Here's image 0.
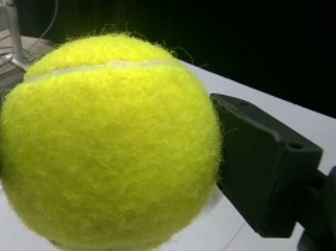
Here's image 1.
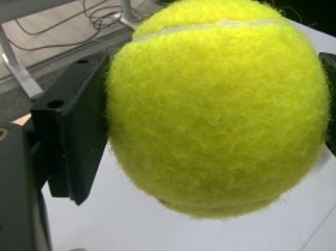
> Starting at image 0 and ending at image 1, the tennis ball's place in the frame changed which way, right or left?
right
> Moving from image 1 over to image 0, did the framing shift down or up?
up
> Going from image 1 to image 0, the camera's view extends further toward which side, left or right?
right
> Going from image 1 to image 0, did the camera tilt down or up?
up
